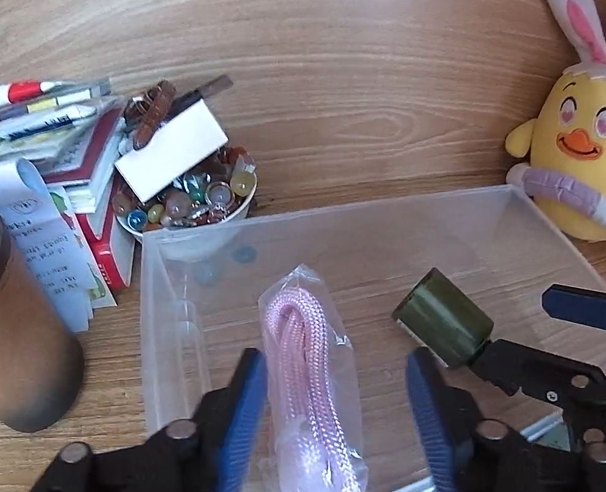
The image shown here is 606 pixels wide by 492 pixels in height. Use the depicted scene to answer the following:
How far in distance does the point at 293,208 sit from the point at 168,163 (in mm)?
142

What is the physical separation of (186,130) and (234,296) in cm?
11.8

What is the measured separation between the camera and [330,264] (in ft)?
0.84

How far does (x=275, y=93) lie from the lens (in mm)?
295

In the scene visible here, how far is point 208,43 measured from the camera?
254 millimetres

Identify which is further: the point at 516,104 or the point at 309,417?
the point at 516,104

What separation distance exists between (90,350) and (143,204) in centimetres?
10.9

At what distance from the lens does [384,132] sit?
0.34 m

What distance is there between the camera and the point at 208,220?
24.6 centimetres

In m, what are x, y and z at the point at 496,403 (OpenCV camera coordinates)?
(0.123, 0.101, 0.203)

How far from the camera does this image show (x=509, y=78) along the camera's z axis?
1.058ft

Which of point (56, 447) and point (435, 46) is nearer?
point (56, 447)

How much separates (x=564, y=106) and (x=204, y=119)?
1.049ft

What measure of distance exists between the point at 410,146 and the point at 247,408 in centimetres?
32.7

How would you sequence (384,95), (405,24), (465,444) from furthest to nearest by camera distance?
(384,95) → (405,24) → (465,444)

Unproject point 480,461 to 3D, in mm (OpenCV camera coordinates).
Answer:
(38, 47, 65)

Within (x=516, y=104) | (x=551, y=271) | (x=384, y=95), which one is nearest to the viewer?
(x=551, y=271)

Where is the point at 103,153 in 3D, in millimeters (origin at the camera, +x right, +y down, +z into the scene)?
(-129, -60, 213)

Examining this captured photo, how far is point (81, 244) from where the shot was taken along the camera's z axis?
0.21 m

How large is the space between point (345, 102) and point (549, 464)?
0.31 m

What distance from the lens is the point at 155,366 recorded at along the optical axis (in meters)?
0.14

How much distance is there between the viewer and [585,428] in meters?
0.08

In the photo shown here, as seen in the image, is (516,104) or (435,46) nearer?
(435,46)
